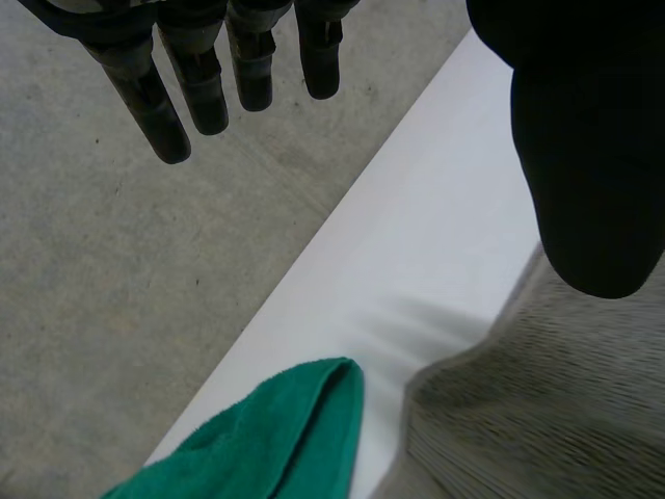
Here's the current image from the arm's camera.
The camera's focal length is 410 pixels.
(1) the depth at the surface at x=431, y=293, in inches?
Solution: 12.7 inches
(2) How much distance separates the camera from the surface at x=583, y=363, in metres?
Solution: 0.202 metres
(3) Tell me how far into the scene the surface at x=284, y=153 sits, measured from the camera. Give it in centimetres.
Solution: 63.6 centimetres
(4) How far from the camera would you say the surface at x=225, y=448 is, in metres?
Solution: 0.333 metres
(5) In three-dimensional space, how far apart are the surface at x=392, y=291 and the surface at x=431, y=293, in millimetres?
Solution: 51 millimetres
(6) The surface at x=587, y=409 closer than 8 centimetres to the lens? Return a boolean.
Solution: false
